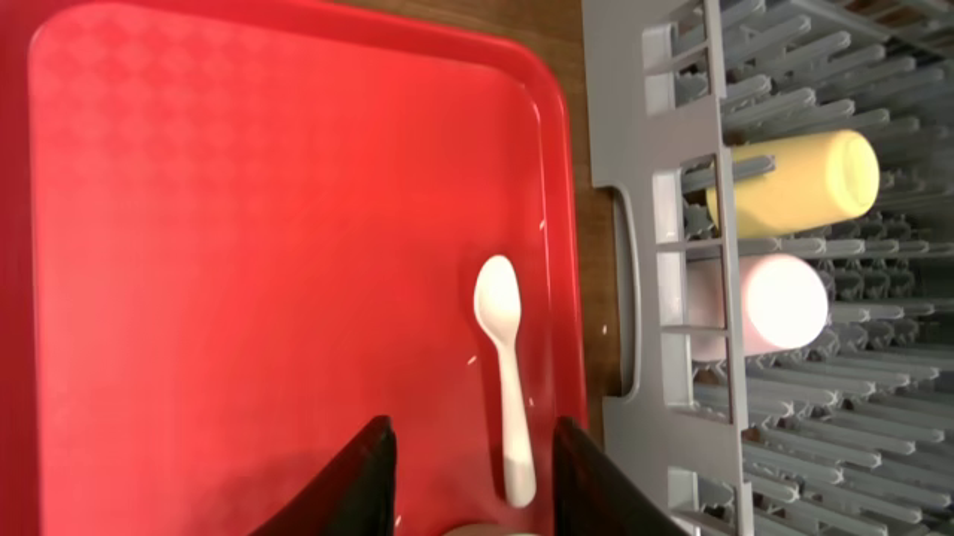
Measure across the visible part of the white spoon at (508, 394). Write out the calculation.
Real span ~ 15.6 cm
Endpoints: (491, 258), (522, 506)
Span in the image = sqrt((522 - 491)**2 + (506 - 258)**2) = 250 px
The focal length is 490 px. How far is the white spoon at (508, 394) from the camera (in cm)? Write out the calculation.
Depth = focal length * real span / span in the image = 490 * 15.6 / 250 = 30.6 cm
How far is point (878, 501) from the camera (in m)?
0.38
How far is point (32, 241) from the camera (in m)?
0.21
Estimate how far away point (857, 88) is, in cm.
43.2
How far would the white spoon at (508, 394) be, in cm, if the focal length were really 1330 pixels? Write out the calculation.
Depth = focal length * real span / span in the image = 1330 * 15.6 / 250 = 83.0 cm
